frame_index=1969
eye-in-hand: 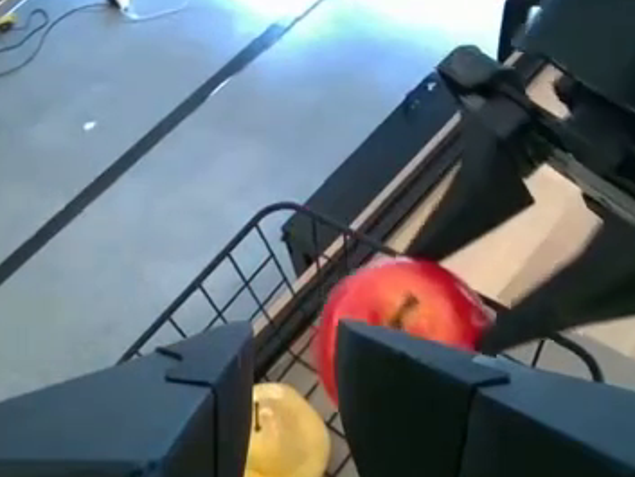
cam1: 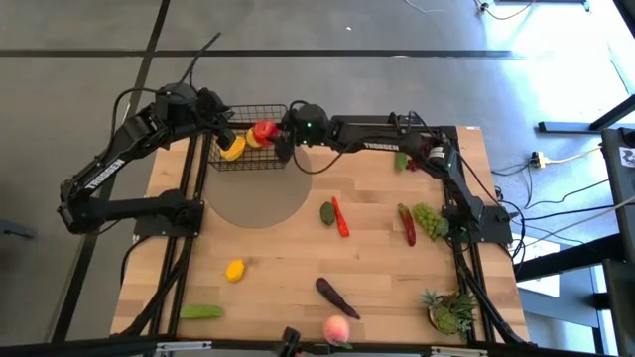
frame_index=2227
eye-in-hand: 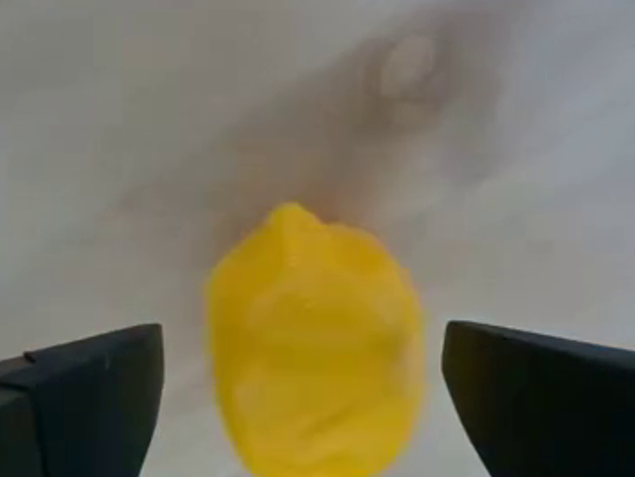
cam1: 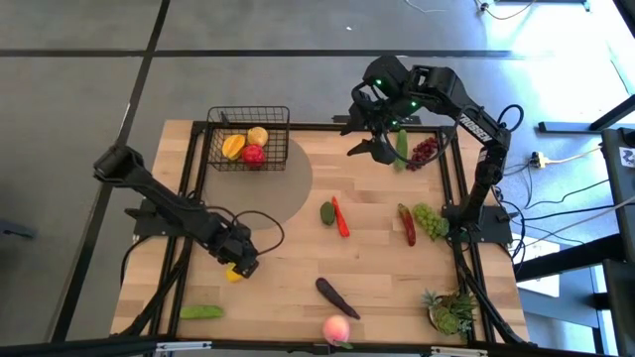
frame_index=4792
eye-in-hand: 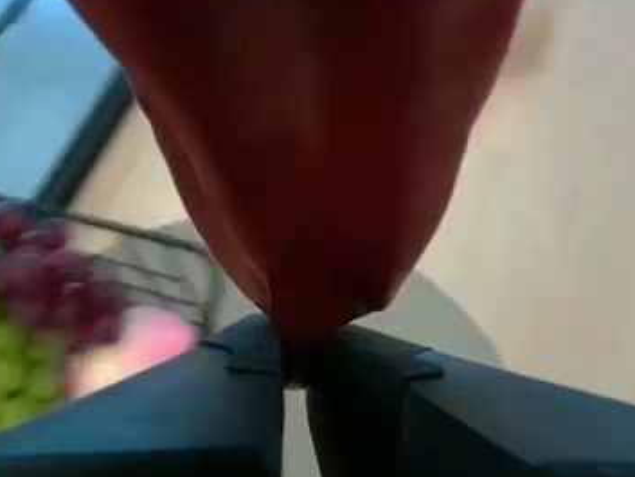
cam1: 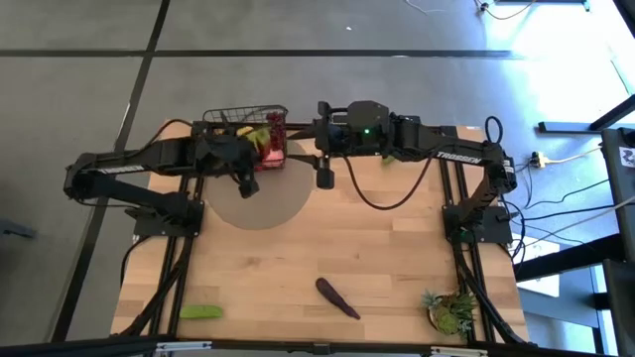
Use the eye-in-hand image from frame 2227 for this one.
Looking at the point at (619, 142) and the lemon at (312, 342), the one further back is the point at (619, 142).
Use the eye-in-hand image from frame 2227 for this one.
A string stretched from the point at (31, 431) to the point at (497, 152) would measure 12.8 centimeters.
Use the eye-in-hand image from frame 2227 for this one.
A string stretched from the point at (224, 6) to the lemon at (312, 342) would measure 7.1 centimeters.
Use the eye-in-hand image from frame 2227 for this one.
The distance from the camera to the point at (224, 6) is 12.1 centimeters.
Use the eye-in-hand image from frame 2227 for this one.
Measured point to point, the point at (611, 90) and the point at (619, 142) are 1.5 centimeters apart.
